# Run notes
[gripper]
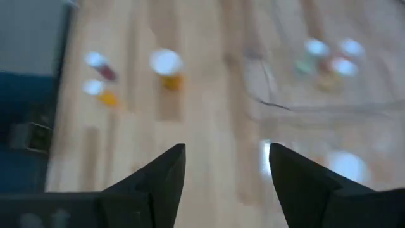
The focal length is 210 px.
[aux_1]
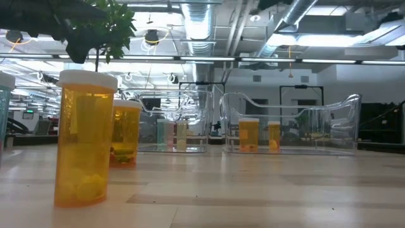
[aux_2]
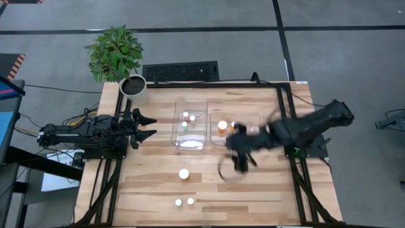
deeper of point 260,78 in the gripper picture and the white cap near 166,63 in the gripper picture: Point 260,78 in the gripper picture
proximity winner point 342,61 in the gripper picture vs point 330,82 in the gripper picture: Point 342,61 in the gripper picture
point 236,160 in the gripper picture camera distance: 35 cm
